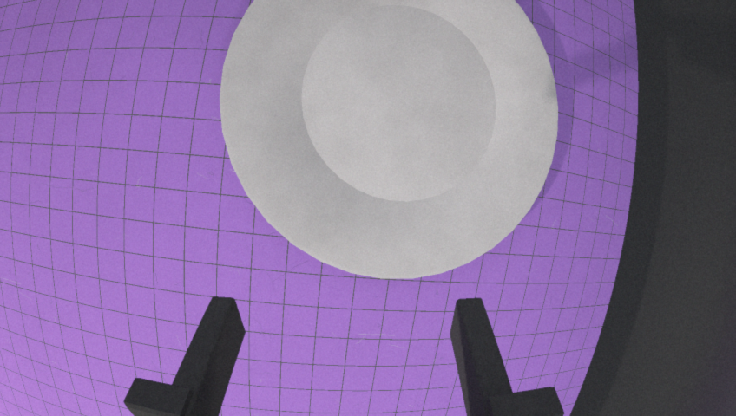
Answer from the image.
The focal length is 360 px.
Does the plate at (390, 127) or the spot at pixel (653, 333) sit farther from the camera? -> The spot at pixel (653, 333)
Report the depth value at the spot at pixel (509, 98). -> Roughly 26.2 cm
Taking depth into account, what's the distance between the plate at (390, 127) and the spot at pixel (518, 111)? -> Roughly 10.7 cm
